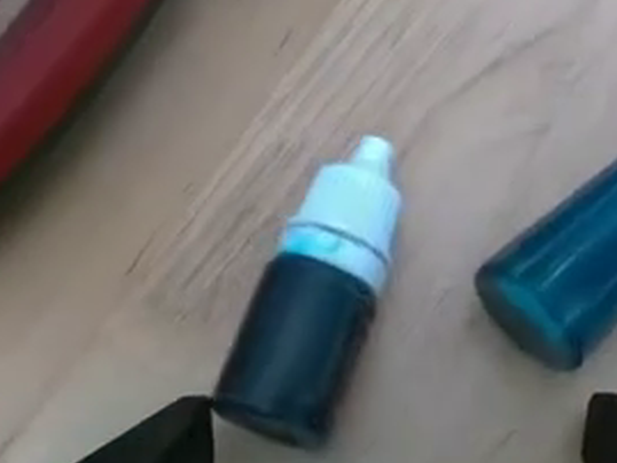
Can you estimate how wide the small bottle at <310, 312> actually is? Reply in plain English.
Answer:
Best guess: 17 millimeters.
